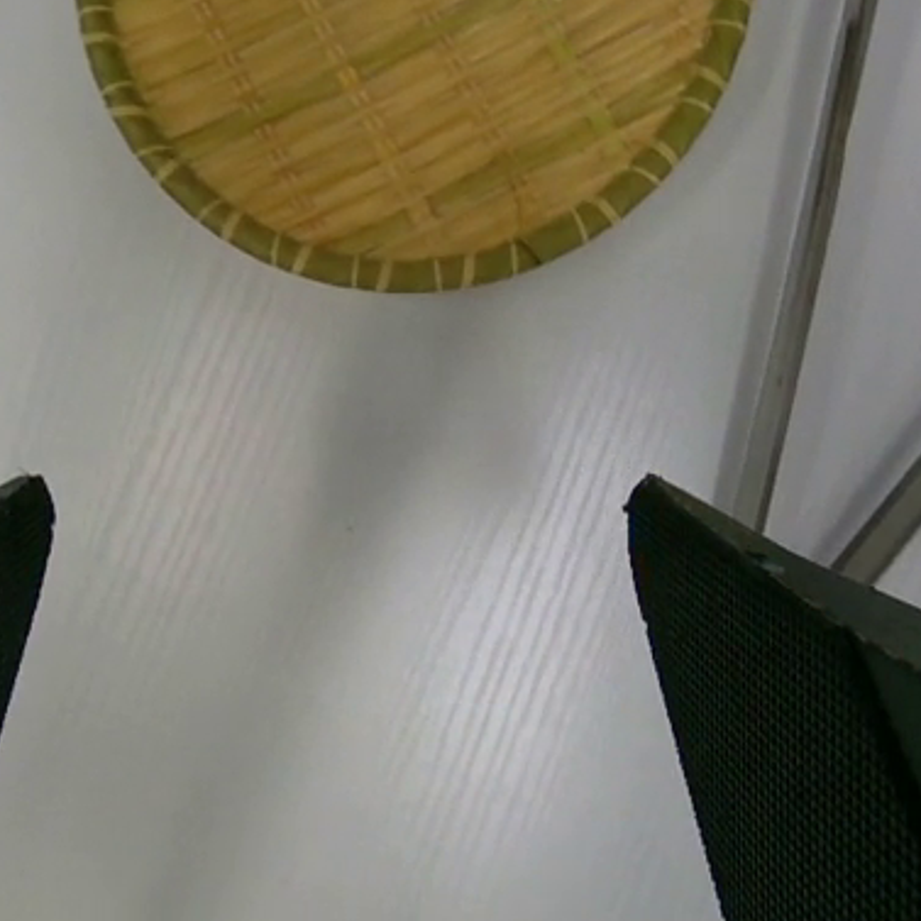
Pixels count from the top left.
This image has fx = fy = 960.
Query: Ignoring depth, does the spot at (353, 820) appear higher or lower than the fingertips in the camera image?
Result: Lower.
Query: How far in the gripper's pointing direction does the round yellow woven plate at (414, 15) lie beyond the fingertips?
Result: Roughly 160mm.
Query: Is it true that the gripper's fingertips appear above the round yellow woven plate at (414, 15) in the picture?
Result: No.
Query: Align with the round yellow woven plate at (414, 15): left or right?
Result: Right.
